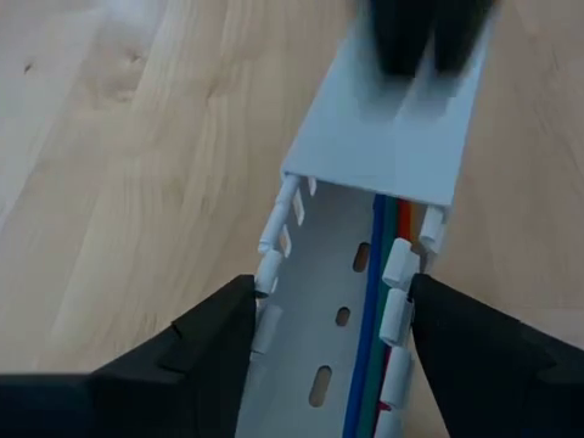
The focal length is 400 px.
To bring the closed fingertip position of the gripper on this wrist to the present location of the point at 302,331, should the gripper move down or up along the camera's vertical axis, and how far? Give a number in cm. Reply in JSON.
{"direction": "down", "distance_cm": 2.0}

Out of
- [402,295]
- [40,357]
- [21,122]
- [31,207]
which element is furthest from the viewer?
[21,122]

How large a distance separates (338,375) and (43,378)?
0.113 metres

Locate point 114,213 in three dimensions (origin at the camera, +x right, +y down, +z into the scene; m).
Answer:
(-0.083, -0.003, 0.187)

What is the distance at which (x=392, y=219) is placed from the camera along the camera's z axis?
14.2cm

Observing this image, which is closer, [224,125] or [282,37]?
[224,125]

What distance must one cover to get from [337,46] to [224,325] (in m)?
0.199

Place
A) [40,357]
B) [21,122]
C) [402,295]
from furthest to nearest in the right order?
[21,122], [40,357], [402,295]

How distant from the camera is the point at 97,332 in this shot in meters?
0.158

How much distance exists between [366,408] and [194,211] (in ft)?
0.361

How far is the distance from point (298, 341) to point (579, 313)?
0.102m

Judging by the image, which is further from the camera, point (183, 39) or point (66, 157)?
point (183, 39)

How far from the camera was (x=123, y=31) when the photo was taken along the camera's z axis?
26.2cm

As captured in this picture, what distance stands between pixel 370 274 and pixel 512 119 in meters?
0.111

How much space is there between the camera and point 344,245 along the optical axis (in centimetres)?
15.4

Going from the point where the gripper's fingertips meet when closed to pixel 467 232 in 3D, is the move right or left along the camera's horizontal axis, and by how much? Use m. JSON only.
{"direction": "right", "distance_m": 0.060}

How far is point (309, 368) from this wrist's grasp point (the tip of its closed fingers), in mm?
42

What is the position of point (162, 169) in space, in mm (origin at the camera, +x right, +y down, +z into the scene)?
(-64, -24, 197)

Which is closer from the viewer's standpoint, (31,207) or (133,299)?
(133,299)

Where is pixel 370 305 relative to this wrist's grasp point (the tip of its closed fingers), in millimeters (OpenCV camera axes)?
(15, 11, 31)

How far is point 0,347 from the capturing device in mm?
160

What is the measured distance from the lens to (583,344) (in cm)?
13.3

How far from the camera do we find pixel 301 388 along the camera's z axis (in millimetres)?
133

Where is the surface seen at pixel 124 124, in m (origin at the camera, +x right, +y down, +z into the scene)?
(-0.091, -0.051, 0.216)

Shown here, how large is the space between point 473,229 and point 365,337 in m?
0.067

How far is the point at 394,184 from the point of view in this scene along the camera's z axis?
112 mm

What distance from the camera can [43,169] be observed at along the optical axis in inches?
8.17
